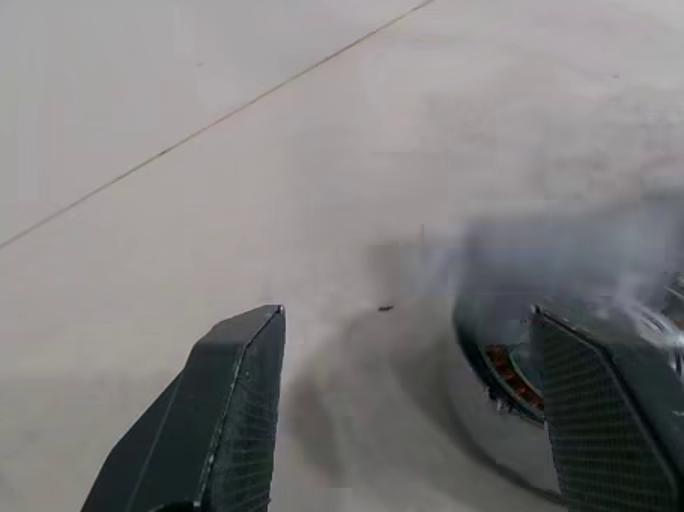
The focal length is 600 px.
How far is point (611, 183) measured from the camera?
0.259 m

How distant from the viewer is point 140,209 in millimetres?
241

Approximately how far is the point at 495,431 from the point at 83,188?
197mm

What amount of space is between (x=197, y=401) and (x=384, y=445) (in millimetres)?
97

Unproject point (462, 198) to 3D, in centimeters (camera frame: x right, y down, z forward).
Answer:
(5.1, -2.4, 24.7)

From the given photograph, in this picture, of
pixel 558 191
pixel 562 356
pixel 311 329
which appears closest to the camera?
pixel 562 356

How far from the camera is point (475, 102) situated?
12.42 inches

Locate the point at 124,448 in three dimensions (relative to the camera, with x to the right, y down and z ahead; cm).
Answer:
(-2.5, 2.2, 6.7)

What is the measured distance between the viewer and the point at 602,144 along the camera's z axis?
0.285m

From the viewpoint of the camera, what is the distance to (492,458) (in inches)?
5.99

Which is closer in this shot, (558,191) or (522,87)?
(558,191)

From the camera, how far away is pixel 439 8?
17.08 inches

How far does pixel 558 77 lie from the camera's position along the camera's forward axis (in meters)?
0.344

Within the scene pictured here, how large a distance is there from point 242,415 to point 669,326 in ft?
0.470

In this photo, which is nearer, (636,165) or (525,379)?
(525,379)

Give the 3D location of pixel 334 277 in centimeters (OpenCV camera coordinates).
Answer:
(-0.2, 0.8, 20.9)

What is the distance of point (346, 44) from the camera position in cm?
37.8

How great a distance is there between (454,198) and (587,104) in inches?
4.95

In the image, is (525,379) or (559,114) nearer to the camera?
(525,379)

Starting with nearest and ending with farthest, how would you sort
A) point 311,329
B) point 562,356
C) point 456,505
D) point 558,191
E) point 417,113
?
point 562,356 < point 456,505 < point 311,329 < point 558,191 < point 417,113

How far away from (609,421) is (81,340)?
164 millimetres

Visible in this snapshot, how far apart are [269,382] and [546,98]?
27.7cm

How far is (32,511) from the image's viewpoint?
0.470ft
